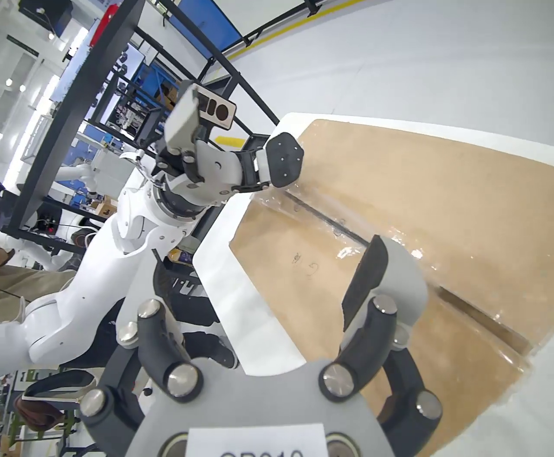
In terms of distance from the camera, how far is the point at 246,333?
0.446 meters

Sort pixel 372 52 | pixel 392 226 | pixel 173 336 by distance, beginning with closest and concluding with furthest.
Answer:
1. pixel 173 336
2. pixel 392 226
3. pixel 372 52

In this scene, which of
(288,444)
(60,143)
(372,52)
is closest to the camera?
(288,444)

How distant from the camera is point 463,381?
0.124m

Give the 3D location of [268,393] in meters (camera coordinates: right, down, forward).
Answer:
(-0.001, 0.048, 0.060)

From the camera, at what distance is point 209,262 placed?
2.016 ft

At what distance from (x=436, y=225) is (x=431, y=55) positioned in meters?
1.520

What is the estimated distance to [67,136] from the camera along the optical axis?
23.96 inches

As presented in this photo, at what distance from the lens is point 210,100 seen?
246 millimetres

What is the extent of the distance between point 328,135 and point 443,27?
1611mm

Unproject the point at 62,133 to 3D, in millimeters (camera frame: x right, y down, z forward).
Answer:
(-571, -262, 539)

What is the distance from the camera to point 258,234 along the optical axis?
29.7 centimetres

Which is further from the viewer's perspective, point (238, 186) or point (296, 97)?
point (296, 97)

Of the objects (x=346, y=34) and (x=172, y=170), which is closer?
(x=172, y=170)

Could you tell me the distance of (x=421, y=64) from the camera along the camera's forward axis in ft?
3.530

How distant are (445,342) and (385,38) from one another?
1.930 m

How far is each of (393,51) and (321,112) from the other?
1.866 feet

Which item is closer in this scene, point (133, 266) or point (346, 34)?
point (133, 266)

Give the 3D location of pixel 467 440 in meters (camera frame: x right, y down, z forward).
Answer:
(0.219, 0.233, 0.199)

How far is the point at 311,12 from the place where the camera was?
2.030 m

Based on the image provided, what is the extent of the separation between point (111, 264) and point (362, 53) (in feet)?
6.262

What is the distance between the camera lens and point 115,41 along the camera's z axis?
1.812ft

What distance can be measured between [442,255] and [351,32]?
2.177 metres
